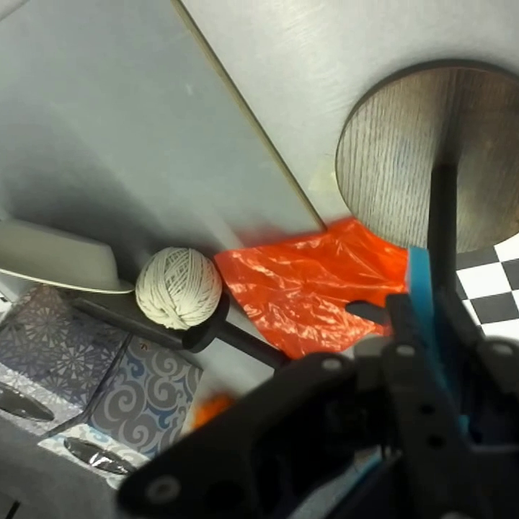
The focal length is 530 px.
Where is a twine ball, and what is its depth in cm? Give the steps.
Position in the image: (177, 290)
Edge pixels: (141, 270), (216, 305)
Apparent span = sqrt((216 - 141)^2 + (305 - 270)^2) = 83 px
Real span: about 7.7 cm
Depth = focal length * real span / apparent span = 530 * 7.7 / 83 = 49.2 cm
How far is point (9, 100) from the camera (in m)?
0.45
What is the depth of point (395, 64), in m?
0.37
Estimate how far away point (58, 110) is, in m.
0.44
